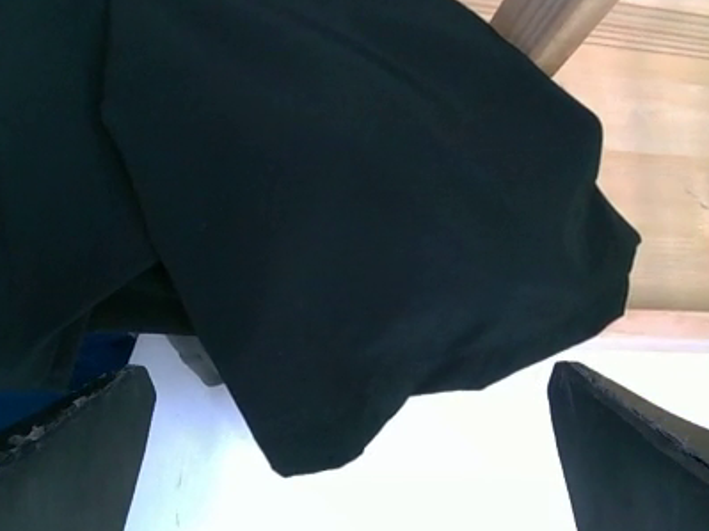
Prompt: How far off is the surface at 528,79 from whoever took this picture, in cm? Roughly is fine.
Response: About 30 cm

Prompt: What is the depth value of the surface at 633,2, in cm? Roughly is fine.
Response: About 46 cm

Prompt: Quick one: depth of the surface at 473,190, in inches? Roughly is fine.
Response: About 11 in

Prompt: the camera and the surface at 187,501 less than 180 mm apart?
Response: No

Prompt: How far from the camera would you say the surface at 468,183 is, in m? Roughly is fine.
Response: About 0.29 m

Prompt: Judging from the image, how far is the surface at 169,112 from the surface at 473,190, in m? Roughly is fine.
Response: About 0.12 m

